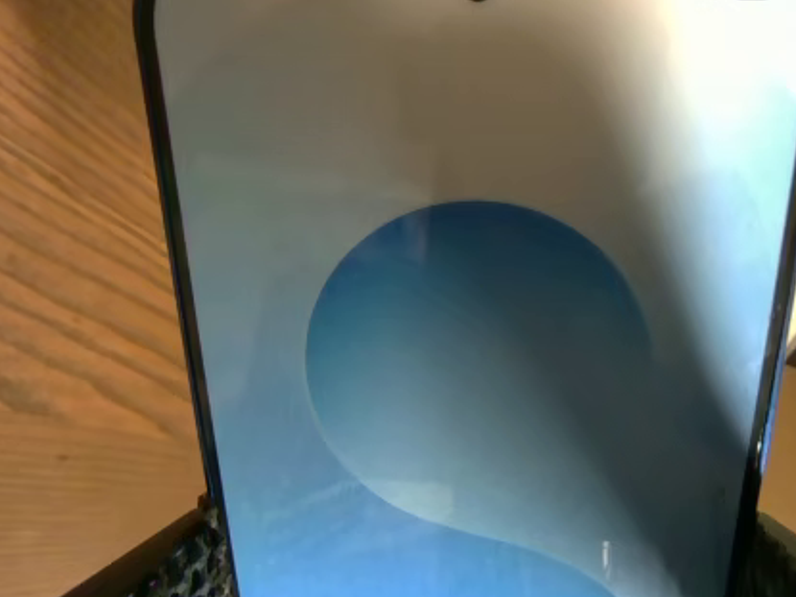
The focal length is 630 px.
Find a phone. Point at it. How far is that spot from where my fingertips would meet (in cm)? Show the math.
Where the fingertips would meet: at (478, 547), depth ≈ 9.5 cm
Phone: at (486, 166), depth ≈ 7.4 cm
Forward = object depth - fingertip depth = 7.4 - 9.5 = -2.1 cm
Right of the fingertips ≈ 0.1 cm
Down from the fingertips ≈ -5.3 cm
Straight-line distance = √(forward² + right² + down²) = √((-2.1)² + 0.1² + (-5.3)²) = 5.7 cm
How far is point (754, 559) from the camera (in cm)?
8.7
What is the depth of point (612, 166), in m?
0.073
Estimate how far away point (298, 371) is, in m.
0.082
